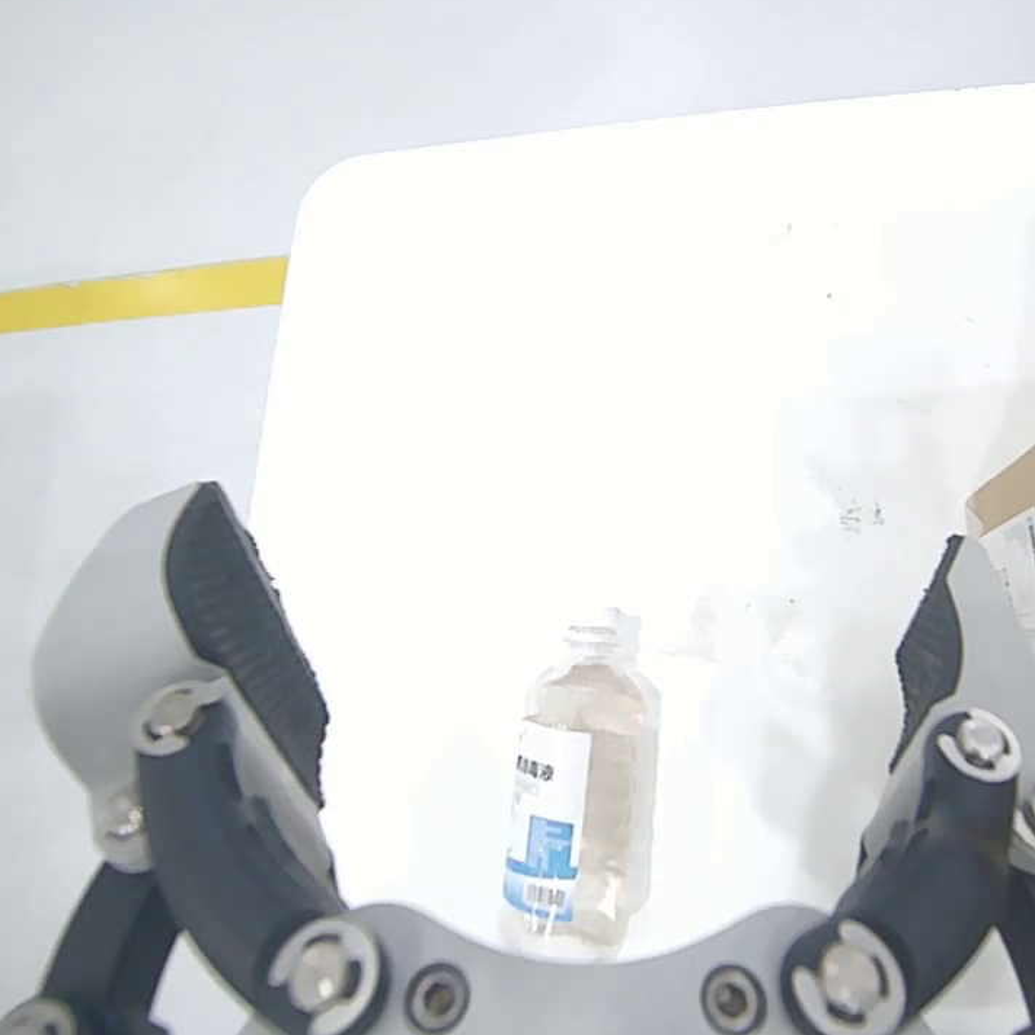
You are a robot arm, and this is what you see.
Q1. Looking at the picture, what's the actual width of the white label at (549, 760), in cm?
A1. Approximately 3.9 cm.

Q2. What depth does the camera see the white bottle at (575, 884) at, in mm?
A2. Approximately 339 mm.

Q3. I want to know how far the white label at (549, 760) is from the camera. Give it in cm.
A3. Approximately 35.3 cm.

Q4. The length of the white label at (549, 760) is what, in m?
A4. Approximately 0.090 m.

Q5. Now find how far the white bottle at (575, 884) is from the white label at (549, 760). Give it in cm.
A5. Approximately 6.0 cm.

